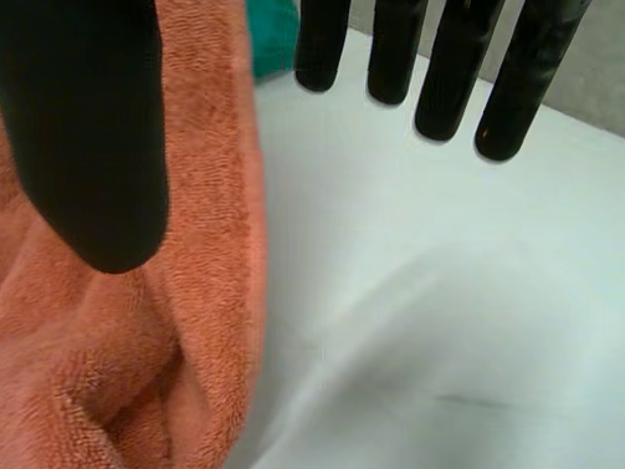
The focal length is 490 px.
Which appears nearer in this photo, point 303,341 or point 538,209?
point 303,341

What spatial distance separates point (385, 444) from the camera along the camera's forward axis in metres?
0.247

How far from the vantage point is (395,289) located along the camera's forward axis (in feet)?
1.091

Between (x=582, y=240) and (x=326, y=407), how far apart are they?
0.286 metres

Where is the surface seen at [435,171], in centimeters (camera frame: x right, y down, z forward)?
(11.8, -6.1, 46.8)

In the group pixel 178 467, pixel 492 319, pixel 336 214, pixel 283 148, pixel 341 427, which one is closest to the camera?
pixel 178 467

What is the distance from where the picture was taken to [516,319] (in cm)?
32.8

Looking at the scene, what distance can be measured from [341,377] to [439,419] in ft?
0.183

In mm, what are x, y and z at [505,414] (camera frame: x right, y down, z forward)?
(105, 98, 271)

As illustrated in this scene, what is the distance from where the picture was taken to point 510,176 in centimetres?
48.3

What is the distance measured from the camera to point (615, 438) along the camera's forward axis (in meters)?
0.270

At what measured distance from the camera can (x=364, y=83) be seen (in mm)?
617

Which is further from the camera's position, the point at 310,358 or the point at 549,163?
the point at 549,163

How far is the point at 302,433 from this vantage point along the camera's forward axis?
244 millimetres

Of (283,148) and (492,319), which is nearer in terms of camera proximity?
(492,319)

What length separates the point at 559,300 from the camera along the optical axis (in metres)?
0.349

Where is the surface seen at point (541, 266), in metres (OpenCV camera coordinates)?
(0.177, 0.025, 0.377)

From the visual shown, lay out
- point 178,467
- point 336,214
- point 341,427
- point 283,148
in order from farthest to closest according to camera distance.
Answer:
point 283,148, point 336,214, point 341,427, point 178,467

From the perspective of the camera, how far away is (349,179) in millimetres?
431

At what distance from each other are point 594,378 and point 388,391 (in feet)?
0.438

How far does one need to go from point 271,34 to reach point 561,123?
1.291 ft

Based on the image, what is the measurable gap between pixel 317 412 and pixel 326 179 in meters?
0.219

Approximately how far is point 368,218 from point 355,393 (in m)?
0.159
